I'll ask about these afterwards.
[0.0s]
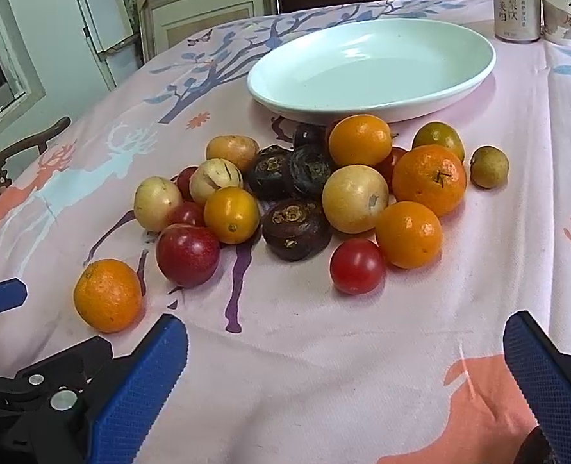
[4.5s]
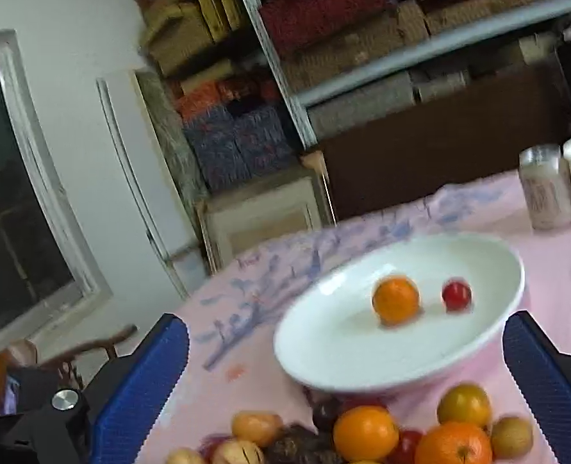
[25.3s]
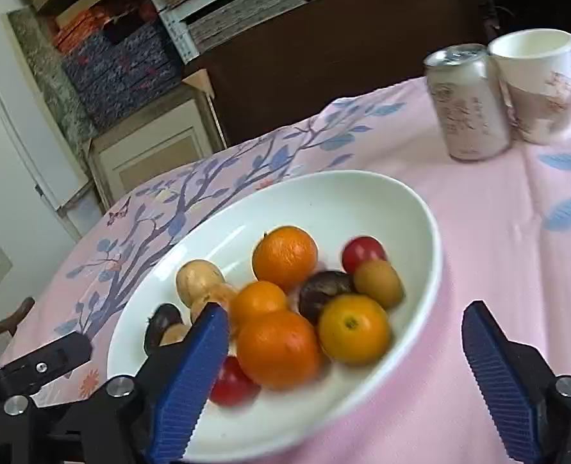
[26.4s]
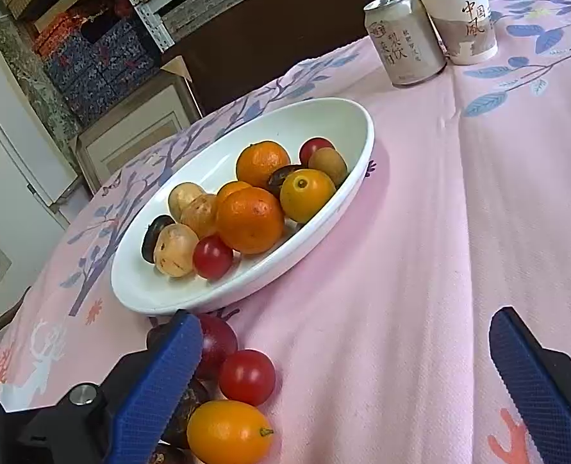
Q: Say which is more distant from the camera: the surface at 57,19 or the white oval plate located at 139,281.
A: Looks like the surface at 57,19.
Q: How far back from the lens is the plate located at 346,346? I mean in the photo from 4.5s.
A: I'd say 382 millimeters.
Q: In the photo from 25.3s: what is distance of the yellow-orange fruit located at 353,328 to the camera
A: It's 185 millimeters away.
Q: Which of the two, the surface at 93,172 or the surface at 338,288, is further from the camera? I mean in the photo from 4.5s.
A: That would be the surface at 93,172.
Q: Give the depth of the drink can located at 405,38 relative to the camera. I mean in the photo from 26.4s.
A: 334 millimeters, roughly.
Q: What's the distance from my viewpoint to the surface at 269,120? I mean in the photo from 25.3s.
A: Depth: 1177 millimeters.
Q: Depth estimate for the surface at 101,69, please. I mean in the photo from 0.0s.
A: Approximately 1393 millimeters.
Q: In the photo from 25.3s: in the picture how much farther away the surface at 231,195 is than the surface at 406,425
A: Roughly 312 millimeters farther from the camera.
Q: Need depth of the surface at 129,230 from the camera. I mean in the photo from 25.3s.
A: Approximately 571 millimeters.
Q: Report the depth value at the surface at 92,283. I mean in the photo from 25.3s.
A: Approximately 497 millimeters.
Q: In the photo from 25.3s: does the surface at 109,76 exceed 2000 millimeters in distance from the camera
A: no
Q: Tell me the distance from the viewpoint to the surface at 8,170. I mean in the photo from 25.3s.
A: I'd estimate 1190 millimeters.
